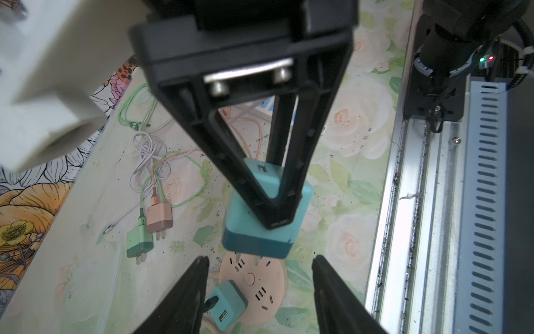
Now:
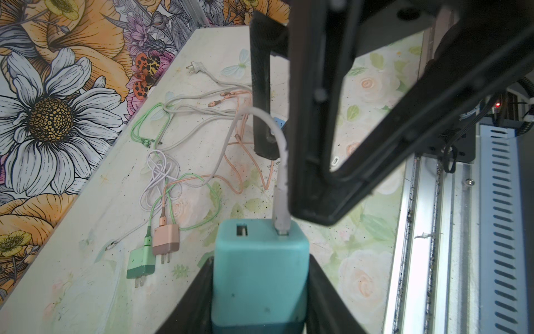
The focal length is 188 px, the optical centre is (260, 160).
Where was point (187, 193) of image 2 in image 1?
[177, 173]
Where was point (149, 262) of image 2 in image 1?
[146, 239]
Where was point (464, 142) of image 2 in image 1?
[453, 101]
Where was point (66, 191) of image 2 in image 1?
[61, 180]
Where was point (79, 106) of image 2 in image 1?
hidden
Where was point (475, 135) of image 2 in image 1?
[465, 92]
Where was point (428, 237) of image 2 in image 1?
[413, 197]
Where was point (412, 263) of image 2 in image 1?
[396, 223]
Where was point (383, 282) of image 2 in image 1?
[368, 242]
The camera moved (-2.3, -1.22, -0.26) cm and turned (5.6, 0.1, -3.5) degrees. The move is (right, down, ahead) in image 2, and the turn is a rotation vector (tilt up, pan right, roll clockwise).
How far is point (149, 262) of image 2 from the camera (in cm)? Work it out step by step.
In image 1: (146, 239)
Lens distortion: small, but non-square pixels can throw off triangulation
Depth ≈ 34.8 cm
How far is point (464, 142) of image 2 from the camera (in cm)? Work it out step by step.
In image 1: (453, 101)
Lens distortion: small
With the camera's turn undone = (453, 101) rotated by (-5.6, -0.1, 3.5) degrees = (451, 132)
Parallax in x = 451 - 464 = -13 px
Pixels from centre = 451 - 260 = 191 px
Depth = (focal length · move right - pixels from centre · move ahead) / parallax = (188 · (-2.3) - 191 · (-0.26)) / (-13) = (-432.4 - (-49.66)) / (-13) = -382.74 / (-13) = 29.4 cm
